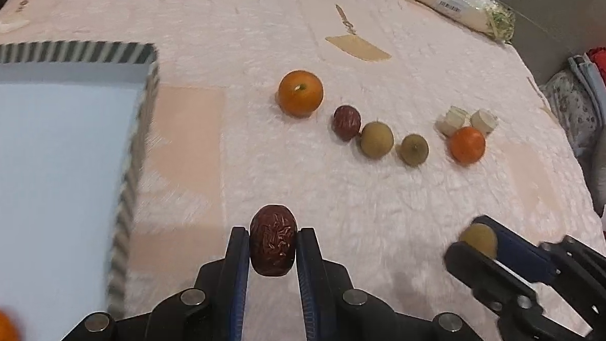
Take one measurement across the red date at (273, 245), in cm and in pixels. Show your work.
Actual span ≈ 2.9 cm
Edge pixels: (273, 204), (273, 277)
Span in pixels = 277 − 204 = 73 px
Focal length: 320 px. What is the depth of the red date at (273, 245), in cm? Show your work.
Distance from the camera = focal length × actual span ÷ span in pixels = 320 × 2.9 ÷ 73 = 12.7 cm
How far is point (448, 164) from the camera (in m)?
0.25
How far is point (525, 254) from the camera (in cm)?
12.0
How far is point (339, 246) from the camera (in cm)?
19.0
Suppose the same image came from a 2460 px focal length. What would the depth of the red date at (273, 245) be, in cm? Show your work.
Distance from the camera = focal length × actual span ÷ span in pixels = 2460 × 2.9 ÷ 73 = 97.7 cm
